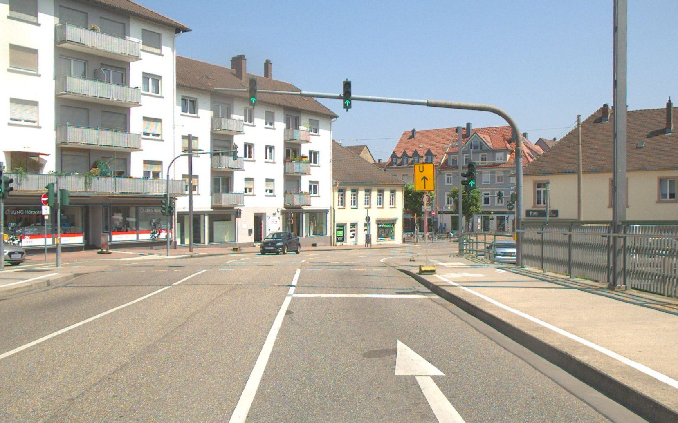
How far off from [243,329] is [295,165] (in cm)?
5059

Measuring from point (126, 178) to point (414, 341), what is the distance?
37.0 meters

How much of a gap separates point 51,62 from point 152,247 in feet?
43.1

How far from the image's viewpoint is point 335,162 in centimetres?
7093

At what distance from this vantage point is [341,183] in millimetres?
66809

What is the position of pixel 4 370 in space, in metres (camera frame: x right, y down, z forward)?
(-3.47, 1.58, 6.91)

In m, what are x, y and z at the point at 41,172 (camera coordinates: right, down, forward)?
(-17.36, -2.15, 38.97)

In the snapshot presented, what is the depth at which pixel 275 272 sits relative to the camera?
774 inches

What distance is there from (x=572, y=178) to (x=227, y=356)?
51555 millimetres

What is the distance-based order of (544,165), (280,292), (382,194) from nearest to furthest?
(280,292)
(544,165)
(382,194)

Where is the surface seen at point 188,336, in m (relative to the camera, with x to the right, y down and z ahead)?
(-2.02, 1.60, 8.90)

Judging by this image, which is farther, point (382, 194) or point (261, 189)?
point (382, 194)

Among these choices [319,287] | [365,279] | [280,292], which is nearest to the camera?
[280,292]

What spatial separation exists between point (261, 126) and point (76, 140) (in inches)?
788

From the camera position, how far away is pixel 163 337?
28.4 ft

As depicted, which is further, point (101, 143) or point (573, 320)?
point (101, 143)

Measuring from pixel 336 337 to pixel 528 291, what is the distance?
5.63 meters

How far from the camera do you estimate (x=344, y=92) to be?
2157 centimetres

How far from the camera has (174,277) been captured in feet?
61.1

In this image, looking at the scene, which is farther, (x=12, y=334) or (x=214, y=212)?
(x=214, y=212)

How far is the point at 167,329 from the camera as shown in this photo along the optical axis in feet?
30.6

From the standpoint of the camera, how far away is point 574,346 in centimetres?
737

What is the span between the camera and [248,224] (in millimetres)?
55911
